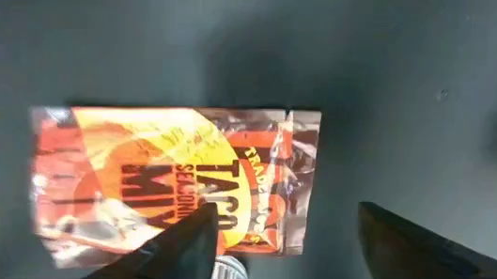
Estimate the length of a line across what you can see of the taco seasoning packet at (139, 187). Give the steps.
Actual span ≈ 13.6 cm
Edges: (30, 186), (311, 190)
Apparent span = sqrt((311 - 30)^2 + (190 - 186)^2) = 281 px
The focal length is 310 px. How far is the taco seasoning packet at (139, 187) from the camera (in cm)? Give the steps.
Distance = focal length * actual span / apparent span = 310 * 13.6 / 281 = 15.0 cm
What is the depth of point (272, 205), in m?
0.152
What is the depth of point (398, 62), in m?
0.135
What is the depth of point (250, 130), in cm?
14.0
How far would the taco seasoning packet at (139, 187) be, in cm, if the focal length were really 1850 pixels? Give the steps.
Distance = focal length * actual span / apparent span = 1850 * 13.6 / 281 = 89.5 cm
